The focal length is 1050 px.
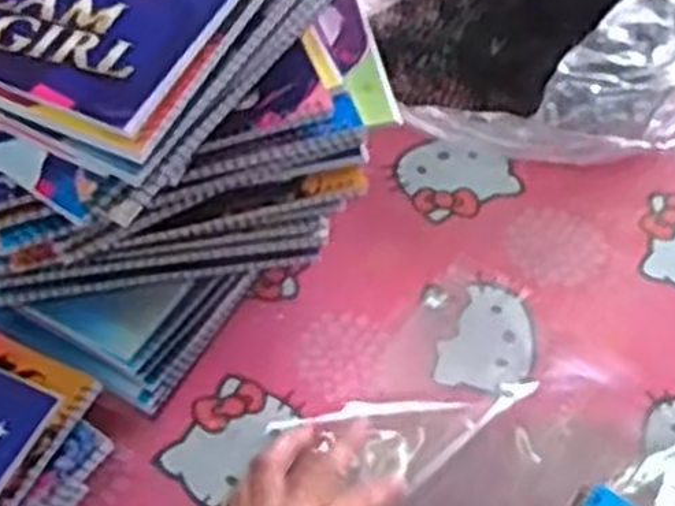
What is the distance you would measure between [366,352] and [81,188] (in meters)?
0.240

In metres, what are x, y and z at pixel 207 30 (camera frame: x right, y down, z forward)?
(-0.060, -0.105, 0.503)

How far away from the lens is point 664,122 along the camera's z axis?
0.730 meters

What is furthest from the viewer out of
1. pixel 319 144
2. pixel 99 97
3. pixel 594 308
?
pixel 594 308

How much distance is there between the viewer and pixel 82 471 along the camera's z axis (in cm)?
58.8

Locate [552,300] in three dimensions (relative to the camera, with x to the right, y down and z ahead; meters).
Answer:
(0.142, 0.031, 0.683)

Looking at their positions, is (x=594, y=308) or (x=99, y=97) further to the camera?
(x=594, y=308)

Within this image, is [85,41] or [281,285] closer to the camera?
[85,41]

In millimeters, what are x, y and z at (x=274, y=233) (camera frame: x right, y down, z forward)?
(-35, -11, 614)

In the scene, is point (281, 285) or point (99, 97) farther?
point (281, 285)

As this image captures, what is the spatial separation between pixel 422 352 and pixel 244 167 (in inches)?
7.15

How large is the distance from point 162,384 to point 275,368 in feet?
0.230

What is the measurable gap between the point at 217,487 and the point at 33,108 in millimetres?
255

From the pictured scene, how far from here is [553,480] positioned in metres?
0.605

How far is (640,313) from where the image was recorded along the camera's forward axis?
2.219 feet

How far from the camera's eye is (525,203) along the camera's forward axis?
72.9 cm

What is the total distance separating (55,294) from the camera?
0.622 meters

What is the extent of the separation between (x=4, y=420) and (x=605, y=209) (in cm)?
41.1

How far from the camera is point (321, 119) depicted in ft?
1.820

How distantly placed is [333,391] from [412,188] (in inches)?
6.66

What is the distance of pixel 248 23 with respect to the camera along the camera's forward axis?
0.519m

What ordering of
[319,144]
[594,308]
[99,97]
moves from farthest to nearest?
[594,308]
[319,144]
[99,97]

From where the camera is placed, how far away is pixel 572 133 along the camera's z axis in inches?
28.24
